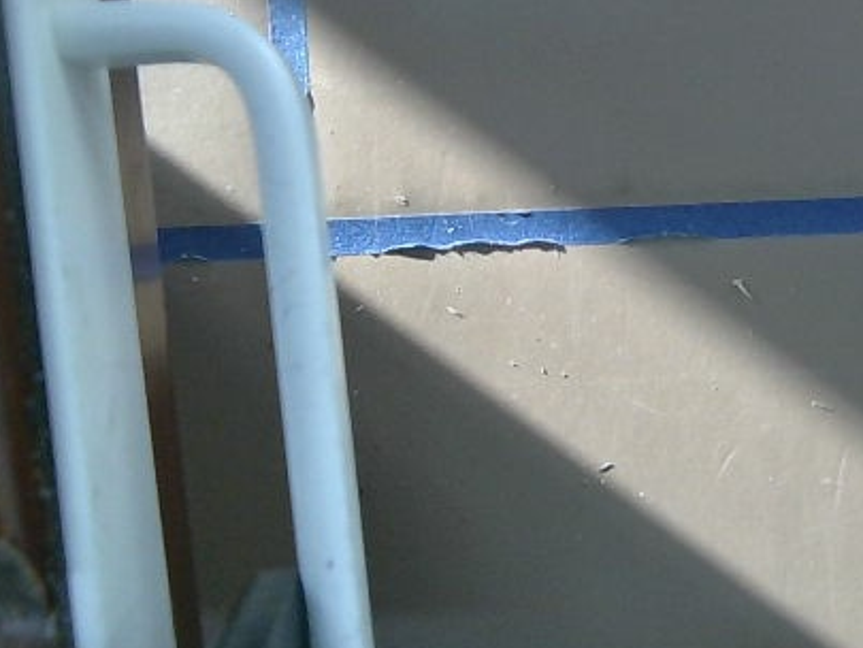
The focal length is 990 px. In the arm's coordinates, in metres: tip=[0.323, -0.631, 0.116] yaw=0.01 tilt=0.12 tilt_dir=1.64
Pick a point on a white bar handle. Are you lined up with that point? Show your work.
White bar handle: pixel (69, 37)
Where the gripper would land: (586, 438)
Offset right in the picture ~ -0.067 m
Offset up in the picture ~ 0.082 m
Picture right, in the arm's axes = (cos(yaw), sin(yaw)) = (cos(0.01), sin(0.01)) = (1.000, 0.010)
Picture up, in the arm's axes = (-sin(yaw), cos(yaw)) = (-0.010, 1.000)
Move = offset right * picture right + offset up * picture up = -0.067 * (1.000, 0.010) + 0.082 * (-0.010, 1.000) = (-0.068, 0.081) m
Target = tip + move = (0.323, -0.631) + (-0.068, 0.081) = (0.255, -0.550) m
Length of the move = sqrt((-0.068)**2 + 0.081**2) = 0.106 m
Lined up (within 0.02 m)? 0.106 >= 0.02, so no
